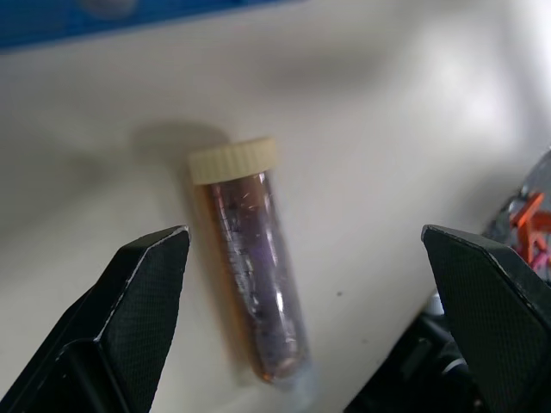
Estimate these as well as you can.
Q: From the camera's point of view, which is nearer: point (x=510, y=316) or point (x=136, y=189)? Answer in a sentence.
A: The nearer one is point (x=510, y=316).
Q: From the camera, how far is the tube at (x=256, y=284)? Answer in a sentence.
A: The camera is 13.9 centimetres from the tube at (x=256, y=284).
Q: Give an estimate of the distance between point (x=509, y=190) and the tube at (x=256, y=284). Tell me briefly.
A: Somewhere around 27.6 centimetres.
Q: Could you check which is nearer to the camera, point (x=509, y=190) or point (x=268, y=337)? Tell me briefly.
A: point (x=268, y=337)
Q: How far is point (x=136, y=189) located from point (x=243, y=319)? Tell me briefly.
A: About 6.8 centimetres, straight-line.
Q: Tell me whether point (x=499, y=352) is closer to the camera than point (x=243, y=319).
A: yes
Q: What's the distance to point (x=87, y=163) from the camera position? Tell me briefly.
A: Looks like 12.4 centimetres.
